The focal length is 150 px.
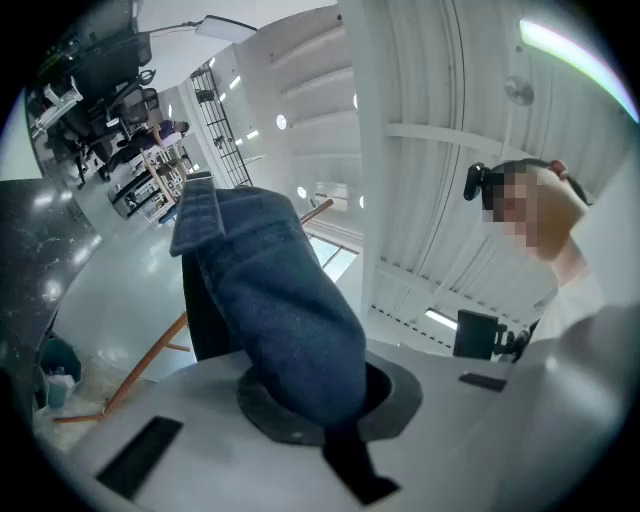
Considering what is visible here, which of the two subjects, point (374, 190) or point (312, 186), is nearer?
point (374, 190)

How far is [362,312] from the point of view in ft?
14.02

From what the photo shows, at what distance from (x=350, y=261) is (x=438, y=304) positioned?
144.65 inches

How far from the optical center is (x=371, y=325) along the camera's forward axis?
410.0 cm

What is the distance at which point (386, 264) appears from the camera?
266.1cm

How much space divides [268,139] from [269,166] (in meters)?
1.24

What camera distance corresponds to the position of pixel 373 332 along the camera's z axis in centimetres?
396.3

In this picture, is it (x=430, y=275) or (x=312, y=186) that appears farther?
(x=312, y=186)

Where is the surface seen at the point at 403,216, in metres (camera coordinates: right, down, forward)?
(1.088, -0.567, 1.886)

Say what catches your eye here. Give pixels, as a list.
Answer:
- cap (269, 299)

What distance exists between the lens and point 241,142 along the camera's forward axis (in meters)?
5.12

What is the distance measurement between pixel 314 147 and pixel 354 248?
4.46 meters

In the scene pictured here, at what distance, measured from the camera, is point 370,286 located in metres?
3.22

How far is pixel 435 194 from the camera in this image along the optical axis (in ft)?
4.63

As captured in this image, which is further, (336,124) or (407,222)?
(336,124)

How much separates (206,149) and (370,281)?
6891mm

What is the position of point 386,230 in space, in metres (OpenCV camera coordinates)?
(0.977, -0.428, 2.235)

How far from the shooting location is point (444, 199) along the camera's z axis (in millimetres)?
1371
